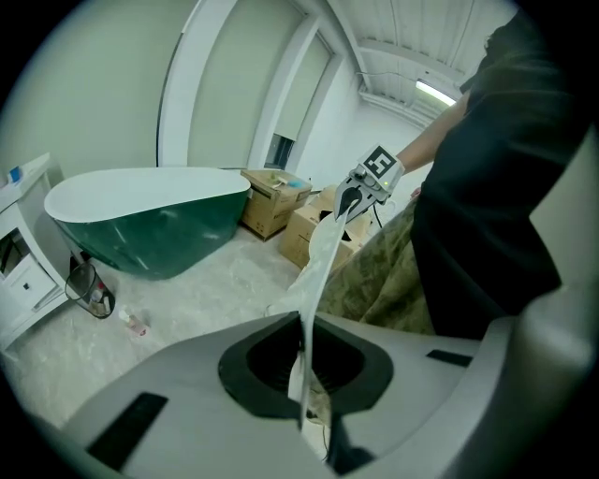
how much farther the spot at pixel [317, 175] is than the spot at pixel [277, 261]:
2.1m
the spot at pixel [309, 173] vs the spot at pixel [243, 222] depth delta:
1.5m
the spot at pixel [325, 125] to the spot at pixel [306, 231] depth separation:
1.1m
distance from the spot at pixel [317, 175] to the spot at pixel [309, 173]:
0.5m
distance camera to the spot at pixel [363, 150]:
3.1m
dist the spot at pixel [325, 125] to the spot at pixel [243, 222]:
2.5m
